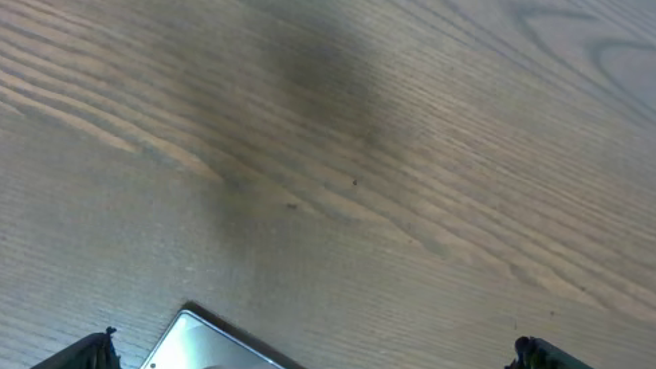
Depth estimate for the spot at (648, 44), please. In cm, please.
Somewhere near 46.5 cm.
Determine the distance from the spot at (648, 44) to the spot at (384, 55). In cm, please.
It comes to 30.9 cm.
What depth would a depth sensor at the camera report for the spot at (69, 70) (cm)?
Depth: 30.0 cm.
